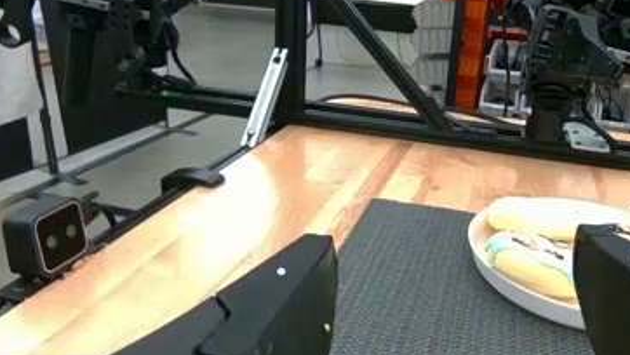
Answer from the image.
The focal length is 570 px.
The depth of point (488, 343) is 37.1 centimetres.
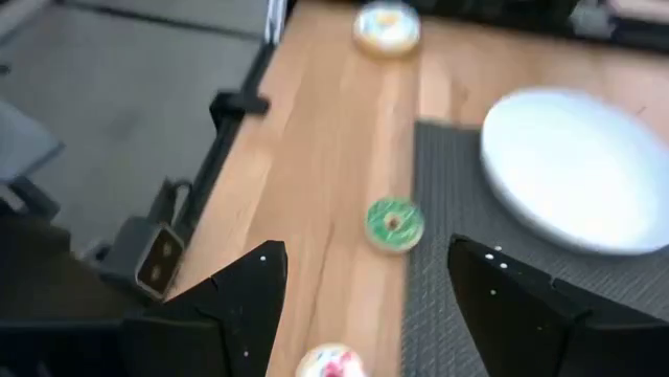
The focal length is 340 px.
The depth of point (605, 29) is 46.7 centimetres.
